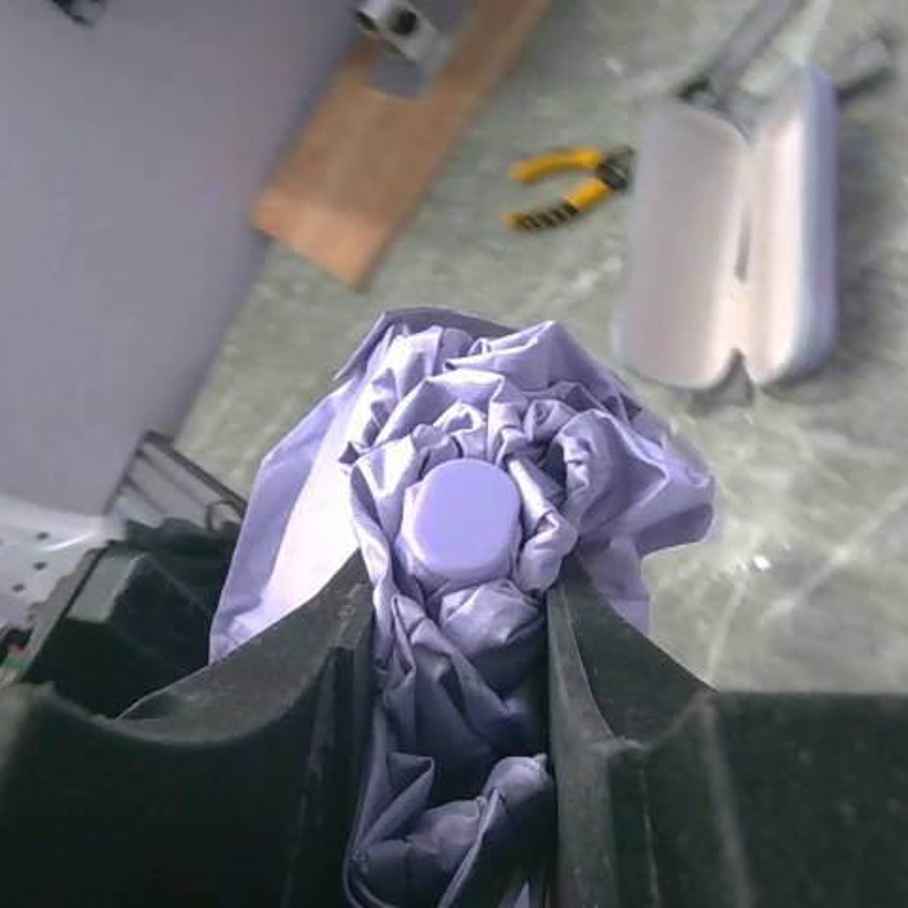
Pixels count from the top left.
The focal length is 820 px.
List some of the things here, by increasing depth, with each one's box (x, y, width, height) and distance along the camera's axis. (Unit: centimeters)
1. yellow handled pliers: [505, 146, 131, 87], 57.1 cm
2. wooden board: [253, 0, 297, 289], 75.3 cm

